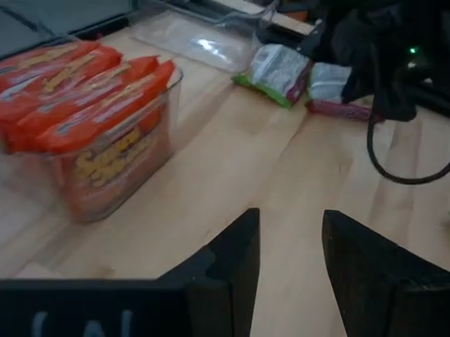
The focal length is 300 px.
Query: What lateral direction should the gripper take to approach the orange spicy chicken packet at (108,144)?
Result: left
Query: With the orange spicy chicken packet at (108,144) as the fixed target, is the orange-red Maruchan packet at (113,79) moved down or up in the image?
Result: down
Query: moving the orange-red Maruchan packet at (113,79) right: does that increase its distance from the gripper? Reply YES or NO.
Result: NO.
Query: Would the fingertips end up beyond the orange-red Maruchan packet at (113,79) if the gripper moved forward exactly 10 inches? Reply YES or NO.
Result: YES.
